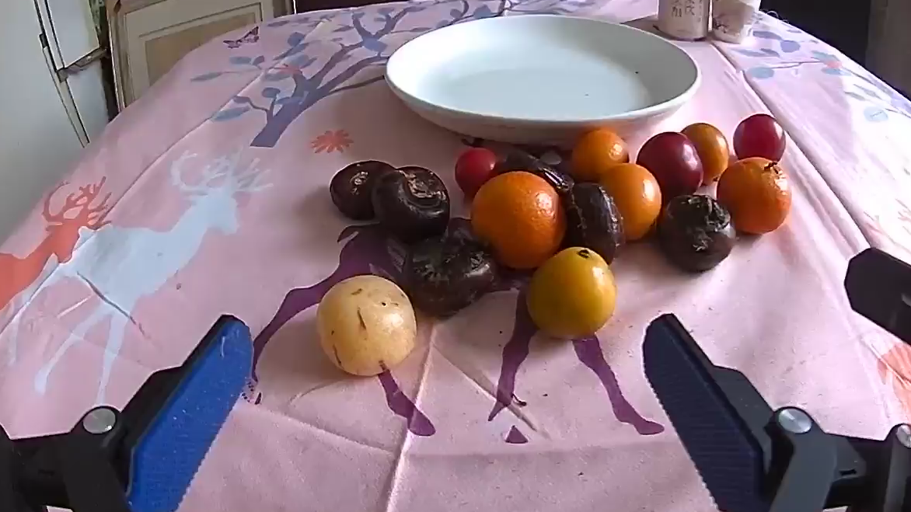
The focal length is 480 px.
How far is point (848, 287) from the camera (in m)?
0.099
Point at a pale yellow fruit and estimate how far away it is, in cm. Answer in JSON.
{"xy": [366, 325], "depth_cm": 17.6}
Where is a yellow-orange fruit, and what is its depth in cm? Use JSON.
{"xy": [570, 292], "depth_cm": 17.9}
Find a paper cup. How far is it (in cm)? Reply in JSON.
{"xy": [735, 3], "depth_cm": 45.2}
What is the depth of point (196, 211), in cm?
29.1
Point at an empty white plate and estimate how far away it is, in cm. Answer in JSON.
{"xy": [543, 77], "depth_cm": 40.7}
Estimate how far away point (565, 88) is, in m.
0.386
